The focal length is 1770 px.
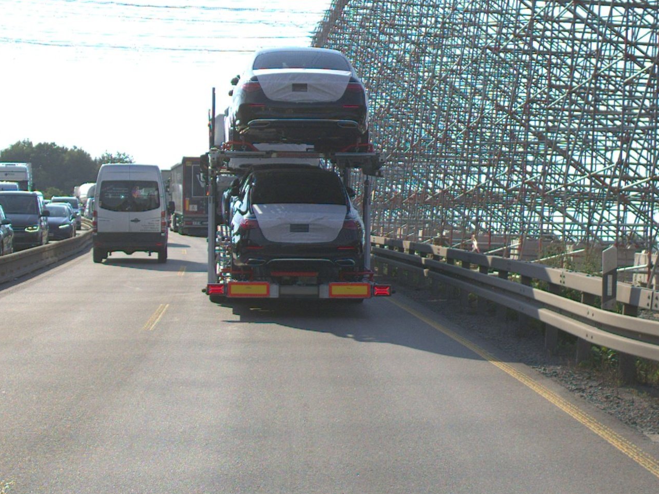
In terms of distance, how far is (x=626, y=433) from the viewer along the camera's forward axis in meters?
12.2

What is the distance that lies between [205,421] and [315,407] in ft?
4.02

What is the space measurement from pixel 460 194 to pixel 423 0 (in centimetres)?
1576

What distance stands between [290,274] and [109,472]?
15.3 m

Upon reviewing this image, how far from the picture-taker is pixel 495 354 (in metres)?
18.6

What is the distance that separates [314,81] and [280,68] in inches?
28.2

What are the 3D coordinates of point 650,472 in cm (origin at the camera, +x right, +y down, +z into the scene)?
(189, 131, 1042)

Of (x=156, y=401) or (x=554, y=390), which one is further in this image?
(x=554, y=390)

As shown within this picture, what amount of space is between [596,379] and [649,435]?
3.98 m

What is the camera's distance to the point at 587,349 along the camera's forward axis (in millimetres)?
18751

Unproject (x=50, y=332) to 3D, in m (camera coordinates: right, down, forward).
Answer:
(-3.27, 1.00, 20.77)

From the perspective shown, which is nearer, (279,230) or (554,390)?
(554,390)

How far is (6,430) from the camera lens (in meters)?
12.0

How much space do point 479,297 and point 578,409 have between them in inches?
548

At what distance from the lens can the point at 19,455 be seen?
10.8 meters

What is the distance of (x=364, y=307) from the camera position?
2717 centimetres

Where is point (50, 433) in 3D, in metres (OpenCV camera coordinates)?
(-1.87, 1.24, 11.84)

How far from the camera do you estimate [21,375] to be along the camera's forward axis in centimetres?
1573

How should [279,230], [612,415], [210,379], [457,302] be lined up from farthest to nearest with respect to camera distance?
[457,302], [279,230], [210,379], [612,415]

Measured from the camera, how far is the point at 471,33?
6401 cm

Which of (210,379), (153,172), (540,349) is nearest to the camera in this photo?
(210,379)

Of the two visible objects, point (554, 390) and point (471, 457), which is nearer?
point (471, 457)

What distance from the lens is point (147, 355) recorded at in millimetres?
17871
